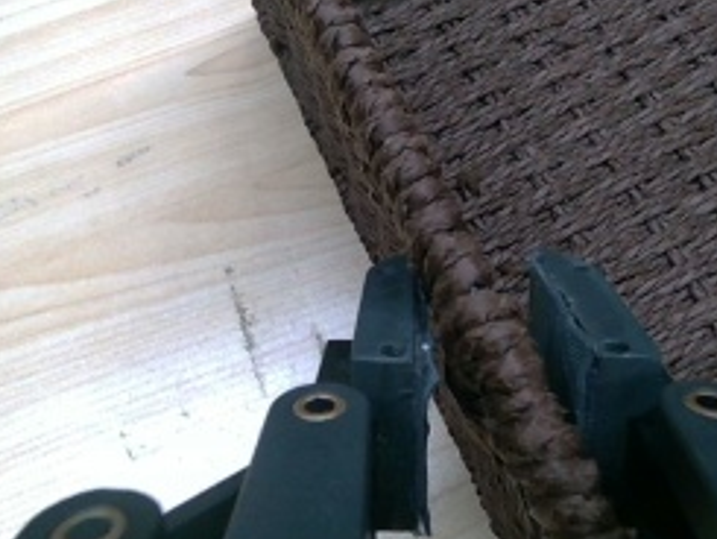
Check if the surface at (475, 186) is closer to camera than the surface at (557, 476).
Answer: no
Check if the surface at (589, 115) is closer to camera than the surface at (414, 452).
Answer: no
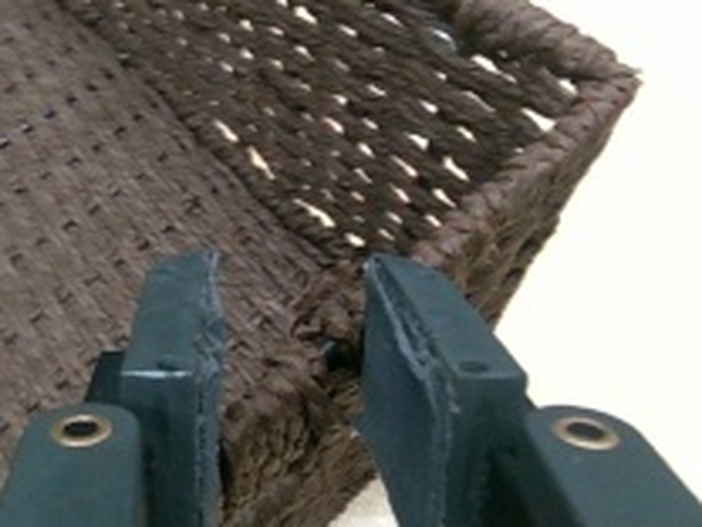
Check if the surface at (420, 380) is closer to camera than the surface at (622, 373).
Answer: yes
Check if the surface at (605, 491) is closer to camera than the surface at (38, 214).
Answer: yes
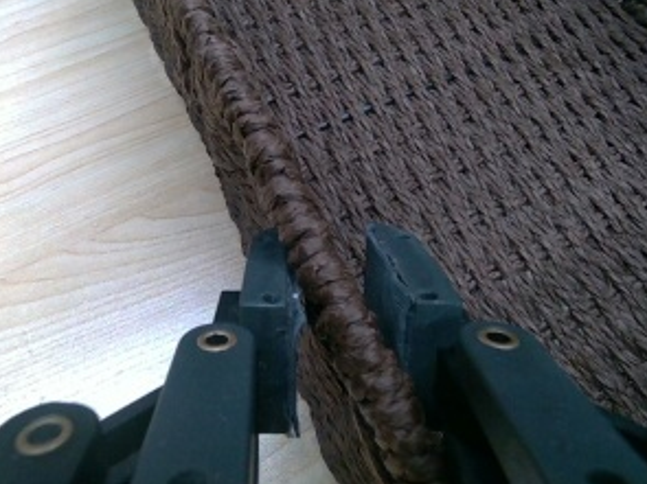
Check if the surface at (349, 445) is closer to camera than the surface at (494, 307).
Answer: yes
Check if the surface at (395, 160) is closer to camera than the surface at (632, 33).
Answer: yes
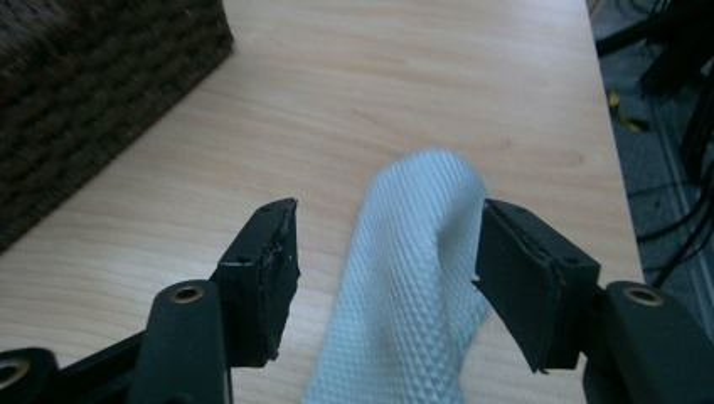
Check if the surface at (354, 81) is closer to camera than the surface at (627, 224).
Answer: no
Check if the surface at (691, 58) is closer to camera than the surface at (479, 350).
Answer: no
